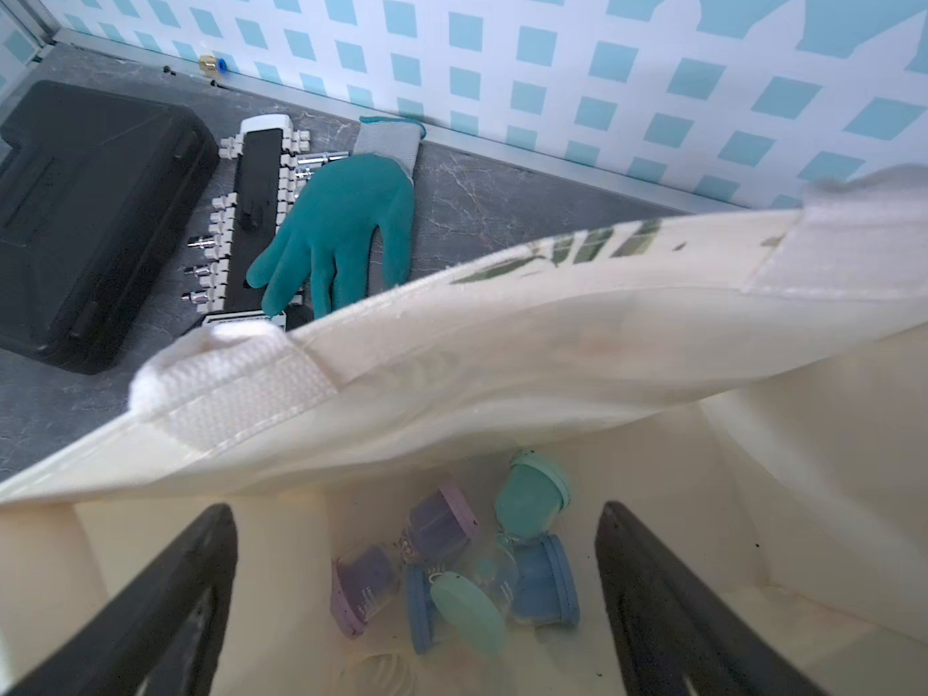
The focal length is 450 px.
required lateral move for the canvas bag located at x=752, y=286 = Right.
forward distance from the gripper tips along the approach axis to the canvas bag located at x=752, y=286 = 4.2 cm.
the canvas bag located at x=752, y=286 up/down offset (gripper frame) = Up by 3.6 cm.
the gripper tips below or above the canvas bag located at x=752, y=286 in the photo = Below.
